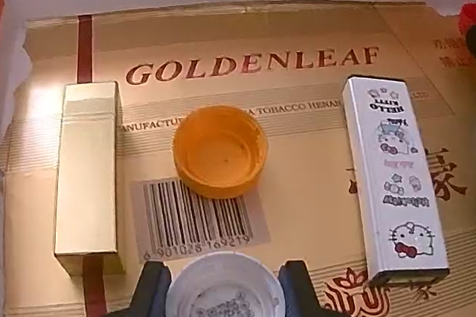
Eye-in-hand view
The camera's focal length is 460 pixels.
Is the white box located at (399, 209) less or more of a hazard to an arm working on the right side of the view than to one on the left? more
If you cut the picture in two and binned the half without the white box located at (399, 209), which half, right or left, did you bin? left
